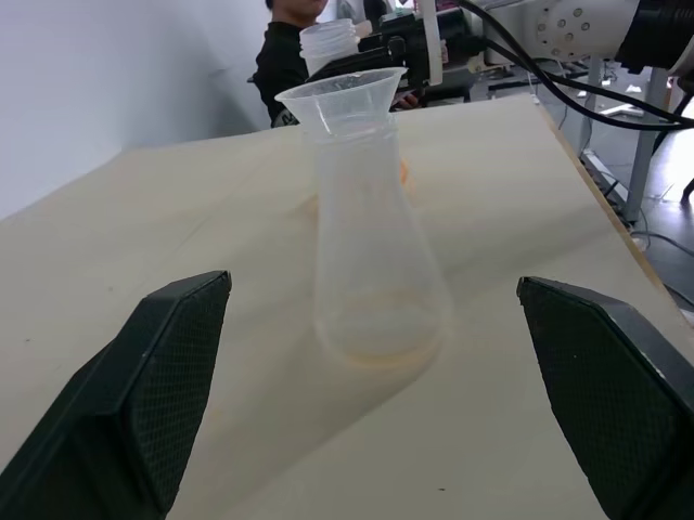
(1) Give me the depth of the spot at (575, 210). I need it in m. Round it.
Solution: It's 0.34m away.
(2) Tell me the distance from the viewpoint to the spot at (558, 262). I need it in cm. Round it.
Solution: The spot at (558, 262) sits about 29cm away.
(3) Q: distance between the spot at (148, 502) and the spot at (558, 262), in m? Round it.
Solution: 0.29m or so.
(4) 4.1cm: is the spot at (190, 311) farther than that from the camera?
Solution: Yes
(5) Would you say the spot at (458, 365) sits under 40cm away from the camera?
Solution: Yes
